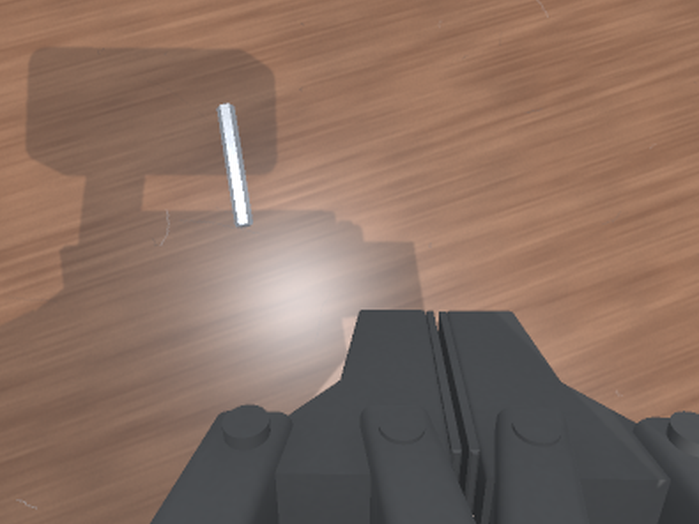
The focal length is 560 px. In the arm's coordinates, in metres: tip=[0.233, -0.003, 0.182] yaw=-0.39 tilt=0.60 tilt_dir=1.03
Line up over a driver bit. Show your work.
Driver bit: at (234, 165)
Spot straight below the gripper: (366, 332)
Offset right in the image ≈ -0.043 m
Offset up in the image ≈ 0.052 m
Image right, in the arm's axes = (cos(yaw), sin(yaw)) = (cos(-0.39), sin(-0.39)) = (0.925, -0.380)
Image up, in the arm's axes = (-sin(yaw), cos(yaw)) = (0.380, 0.925)
Move = offset right × image right + offset up × image up = -0.043 × (0.925, -0.380) + 0.052 × (0.380, 0.925) = (-0.020, 0.064) m
Goal = tip + move = (0.233, -0.003) + (-0.020, 0.064) = (0.213, 0.061) m
Distance to move = √((-0.020)² + 0.064²) = 0.067 m
Lined up to begin with (within 0.02 m)? 0.067 ≥ 0.02, so no
